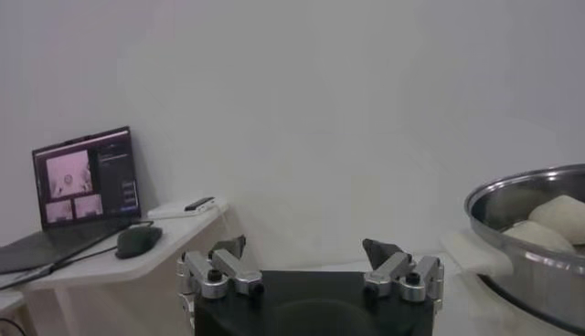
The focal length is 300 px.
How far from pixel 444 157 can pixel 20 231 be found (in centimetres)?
131.2

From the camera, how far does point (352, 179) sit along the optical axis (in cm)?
71.3

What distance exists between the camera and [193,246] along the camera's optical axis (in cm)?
83.7

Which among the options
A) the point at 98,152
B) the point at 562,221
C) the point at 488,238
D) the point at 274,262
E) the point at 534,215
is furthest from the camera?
the point at 98,152

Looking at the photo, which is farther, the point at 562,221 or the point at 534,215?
the point at 534,215

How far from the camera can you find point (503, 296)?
1.002 feet

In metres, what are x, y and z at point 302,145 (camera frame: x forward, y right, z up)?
(0.729, 0.020, 0.057)

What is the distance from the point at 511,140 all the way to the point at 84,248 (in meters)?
0.930

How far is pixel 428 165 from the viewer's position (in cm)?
66.9

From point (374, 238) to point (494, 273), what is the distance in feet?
1.414

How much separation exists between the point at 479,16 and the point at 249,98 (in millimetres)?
517

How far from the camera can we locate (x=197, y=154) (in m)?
0.796

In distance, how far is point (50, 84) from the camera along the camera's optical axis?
0.876 metres

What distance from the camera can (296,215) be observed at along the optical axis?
0.758m

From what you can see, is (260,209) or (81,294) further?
(81,294)

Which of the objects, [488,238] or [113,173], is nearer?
[488,238]

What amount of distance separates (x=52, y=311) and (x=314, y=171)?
3.299 feet

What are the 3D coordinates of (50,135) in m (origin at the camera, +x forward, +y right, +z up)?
(0.905, -0.740, 0.103)

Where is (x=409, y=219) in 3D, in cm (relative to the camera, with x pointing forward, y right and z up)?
(69.7, 26.8, -11.7)

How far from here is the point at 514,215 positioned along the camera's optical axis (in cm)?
42.3

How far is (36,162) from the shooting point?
920 mm

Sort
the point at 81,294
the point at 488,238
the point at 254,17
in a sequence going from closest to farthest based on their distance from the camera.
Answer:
the point at 488,238 → the point at 254,17 → the point at 81,294

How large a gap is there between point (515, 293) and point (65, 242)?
2.876ft
